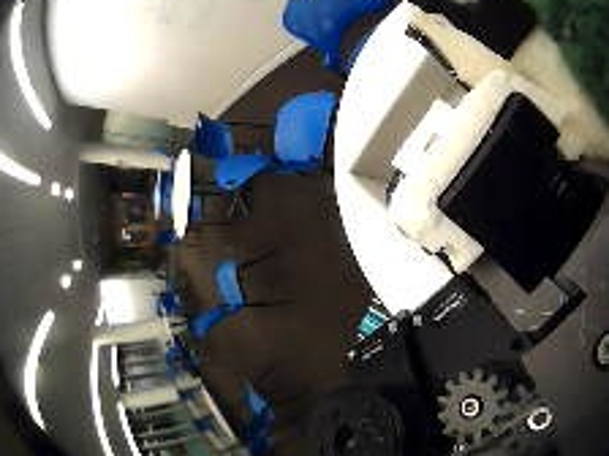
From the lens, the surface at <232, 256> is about 2.98 m away.
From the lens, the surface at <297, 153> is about 1.12 m away.
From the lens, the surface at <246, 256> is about 2.69 m away.
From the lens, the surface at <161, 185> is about 3.55 m away.
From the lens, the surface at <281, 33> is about 1.68 m away.
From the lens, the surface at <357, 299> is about 1.53 m away.
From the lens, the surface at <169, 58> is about 1.82 m away.
